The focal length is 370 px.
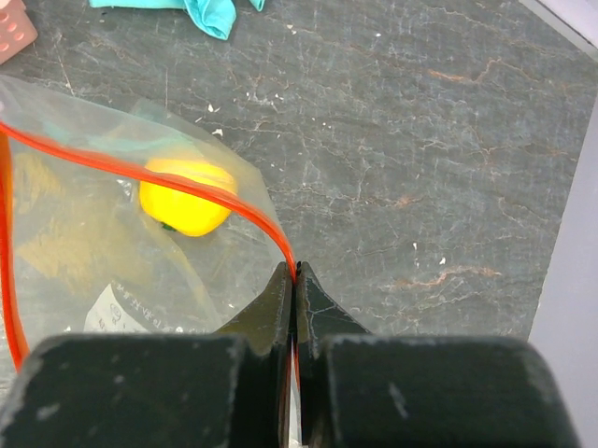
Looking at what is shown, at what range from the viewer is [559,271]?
1.747 feet

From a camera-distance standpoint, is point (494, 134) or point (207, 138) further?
point (494, 134)

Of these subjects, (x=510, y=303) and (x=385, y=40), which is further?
(x=510, y=303)

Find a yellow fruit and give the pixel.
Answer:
(188, 197)

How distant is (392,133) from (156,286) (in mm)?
316

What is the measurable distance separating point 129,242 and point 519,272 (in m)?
0.501

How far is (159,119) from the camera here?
0.353 metres

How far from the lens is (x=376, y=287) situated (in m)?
0.434

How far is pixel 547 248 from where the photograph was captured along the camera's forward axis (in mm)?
527

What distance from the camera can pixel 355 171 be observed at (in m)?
0.423

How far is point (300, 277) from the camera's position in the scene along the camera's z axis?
12.4 centimetres

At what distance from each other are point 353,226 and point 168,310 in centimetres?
21.8

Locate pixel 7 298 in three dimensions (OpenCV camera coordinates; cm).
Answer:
(-25.2, 6.3, 31.3)

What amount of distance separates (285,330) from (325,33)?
406mm

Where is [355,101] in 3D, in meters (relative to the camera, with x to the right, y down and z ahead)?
(0.066, -0.144, 0.422)

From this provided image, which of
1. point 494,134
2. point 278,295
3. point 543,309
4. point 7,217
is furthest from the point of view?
point 543,309

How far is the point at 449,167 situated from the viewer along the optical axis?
46.7 centimetres

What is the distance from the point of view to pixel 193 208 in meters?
0.312
